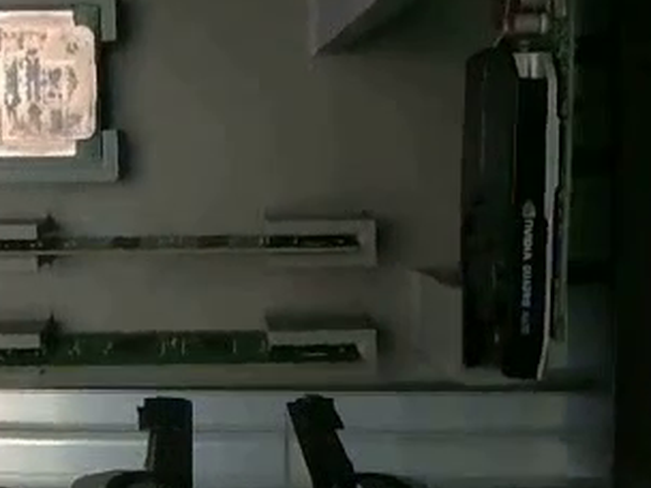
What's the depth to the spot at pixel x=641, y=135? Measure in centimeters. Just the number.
30.8
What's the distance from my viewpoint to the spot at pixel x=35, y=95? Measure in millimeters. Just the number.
266
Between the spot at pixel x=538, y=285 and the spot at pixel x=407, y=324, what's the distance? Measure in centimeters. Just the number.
7.5
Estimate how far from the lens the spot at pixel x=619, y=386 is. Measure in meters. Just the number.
0.321
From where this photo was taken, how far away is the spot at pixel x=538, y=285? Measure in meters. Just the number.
0.238
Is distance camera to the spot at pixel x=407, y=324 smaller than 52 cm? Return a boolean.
True
